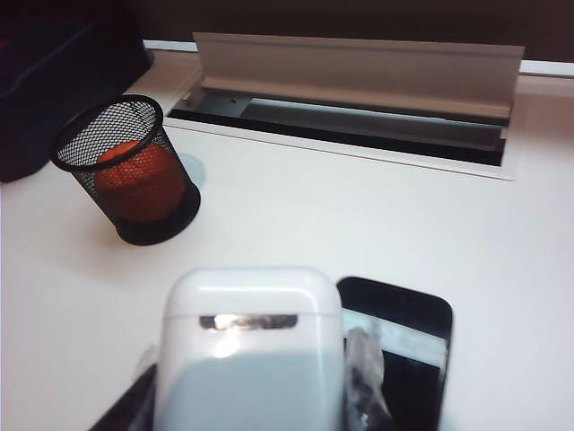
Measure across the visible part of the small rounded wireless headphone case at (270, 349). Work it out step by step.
True size ≈ 4.2 cm
Endpoints: (160, 349), (343, 349)
Size in the image = 343 - 160 = 183 px
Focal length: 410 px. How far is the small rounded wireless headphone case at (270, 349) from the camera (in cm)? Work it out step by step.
Distance from the camera = focal length × true size / size in the image = 410 × 4.2 / 183 = 9.4 cm
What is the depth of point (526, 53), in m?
0.393
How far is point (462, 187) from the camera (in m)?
0.344
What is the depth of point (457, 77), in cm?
40.2
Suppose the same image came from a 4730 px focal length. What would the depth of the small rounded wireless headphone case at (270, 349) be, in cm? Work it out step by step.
Distance from the camera = focal length × true size / size in the image = 4730 × 4.2 / 183 = 108.6 cm
